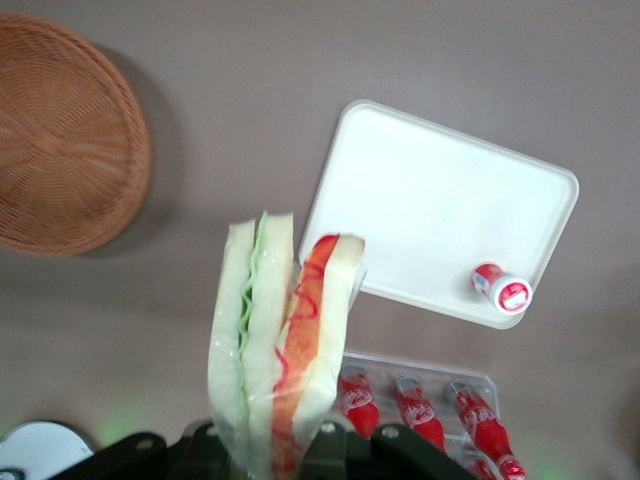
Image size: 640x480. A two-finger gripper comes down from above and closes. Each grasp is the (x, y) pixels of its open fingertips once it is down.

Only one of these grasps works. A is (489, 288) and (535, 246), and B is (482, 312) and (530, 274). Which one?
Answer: B

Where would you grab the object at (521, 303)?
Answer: [[485, 308], [519, 269]]

